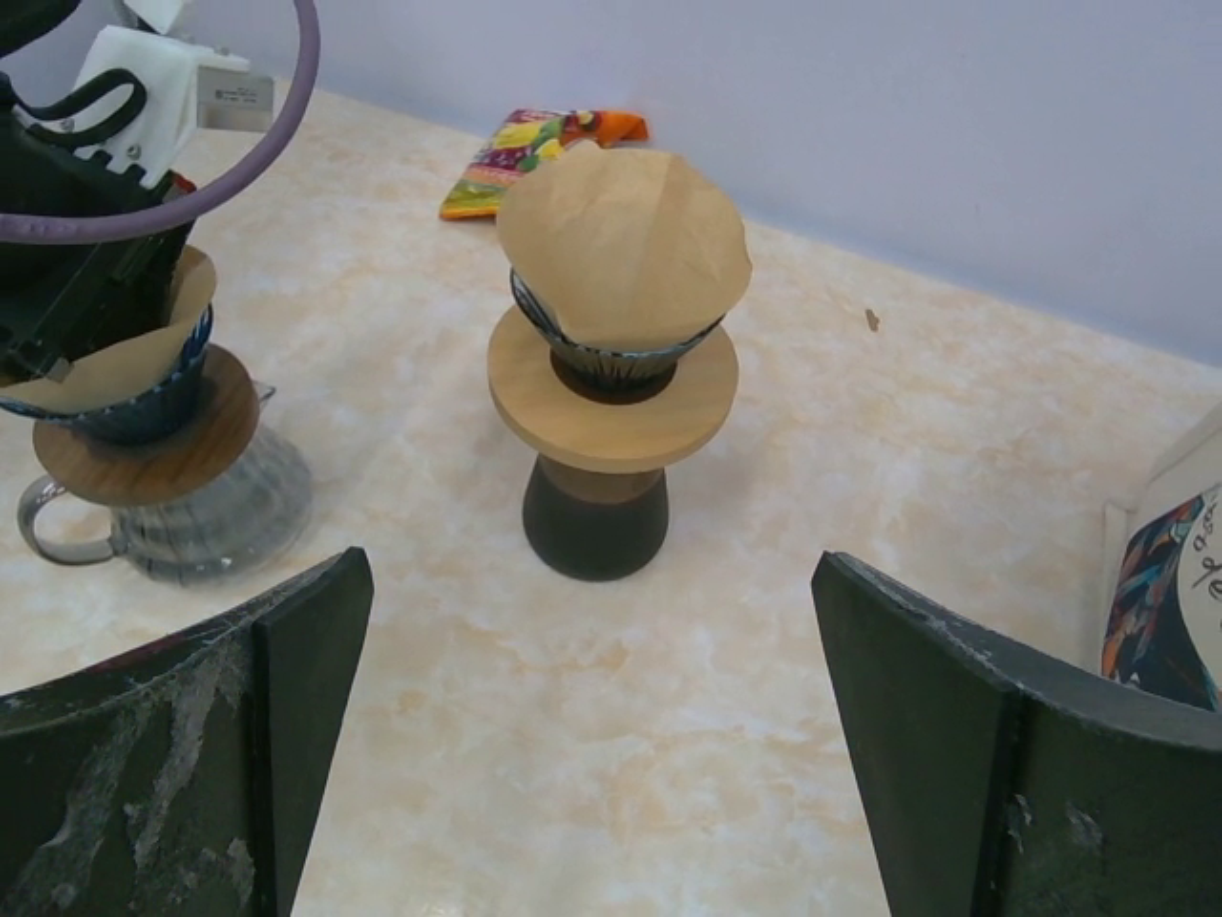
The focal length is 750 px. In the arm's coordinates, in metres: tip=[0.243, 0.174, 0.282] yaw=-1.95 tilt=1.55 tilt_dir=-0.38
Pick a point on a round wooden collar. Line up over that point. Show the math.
Round wooden collar: at (652, 434)
Going straight down, the gripper lands at: (565, 856)
Offset right in the image ≈ 0.030 m
Offset up in the image ≈ 0.141 m
Image right, in the arm's axes = (cos(yaw), sin(yaw)) = (cos(-1.95), sin(-1.95)) = (-0.370, -0.929)
Image up, in the arm's axes = (-sin(yaw), cos(yaw)) = (0.929, -0.370)
Move = offset right × image right + offset up × image up = 0.030 × (-0.370, -0.929) + 0.141 × (0.929, -0.370) = (0.120, -0.080) m
New position = tip + move = (0.243, 0.174) + (0.120, -0.080) = (0.363, 0.094) m
Distance to move = √(0.120² + (-0.080)²) = 0.144 m
Lined up before the move (within 0.02 m)? 0.144 ≥ 0.02, so no
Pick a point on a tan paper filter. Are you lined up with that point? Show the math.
Tan paper filter: at (625, 243)
Going straight down, the gripper lands at: (565, 856)
Offset right in the image ≈ 0.013 m
Offset up in the image ≈ 0.180 m
Image right, in the arm's axes = (cos(yaw), sin(yaw)) = (cos(-1.95), sin(-1.95)) = (-0.370, -0.929)
Image up, in the arm's axes = (-sin(yaw), cos(yaw)) = (0.929, -0.370)
Move = offset right × image right + offset up × image up = 0.013 × (-0.370, -0.929) + 0.180 × (0.929, -0.370) = (0.162, -0.079) m
New position = tip + move = (0.243, 0.174) + (0.162, -0.079) = (0.405, 0.095) m
Distance to move = √(0.162² + (-0.079)²) = 0.180 m
Lined up (within 0.02 m)? 0.180 ≥ 0.02, so no
